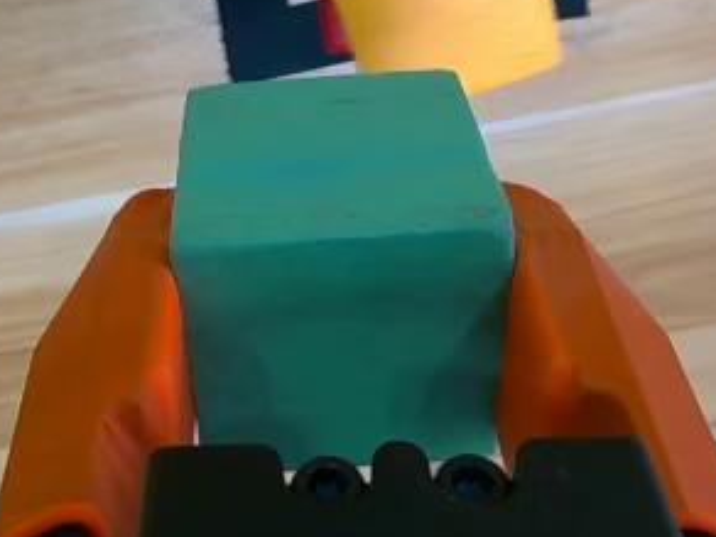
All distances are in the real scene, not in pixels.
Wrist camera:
measured distance the point at (x=13, y=35) to the point at (x=513, y=489) - 21.9cm.
the green cube at pixel (x=342, y=273) depth - 11.4cm.
the point at (x=13, y=35) compared to the point at (x=437, y=177), nearer - The point at (x=437, y=177).
camera distance difference the point at (x=410, y=329) vs the point at (x=513, y=489) - 4.1cm.
extra camera distance the point at (x=261, y=121) compared to the point at (x=606, y=332) - 2.5cm.
depth reading for the point at (x=319, y=508) - 7.6cm.
